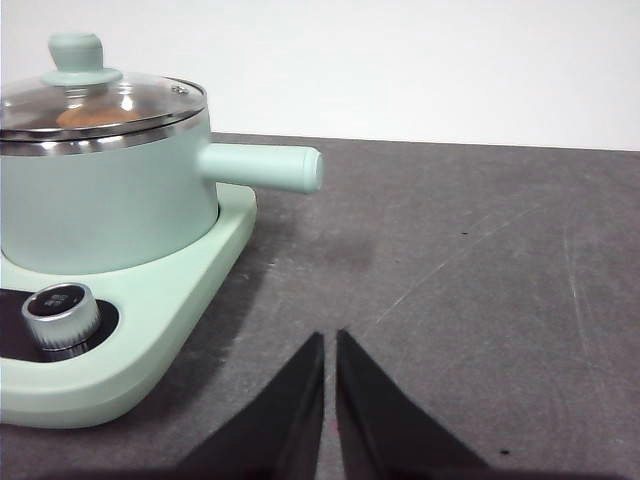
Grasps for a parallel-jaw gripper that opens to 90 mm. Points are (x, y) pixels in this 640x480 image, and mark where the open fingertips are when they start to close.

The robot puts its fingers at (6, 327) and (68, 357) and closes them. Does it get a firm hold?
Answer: No

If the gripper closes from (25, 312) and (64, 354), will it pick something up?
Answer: Yes

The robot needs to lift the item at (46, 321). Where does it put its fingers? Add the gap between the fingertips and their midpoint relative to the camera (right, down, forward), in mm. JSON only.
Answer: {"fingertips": [[6, 342], [118, 303]], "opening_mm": 55, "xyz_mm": [-140, 45, 242]}

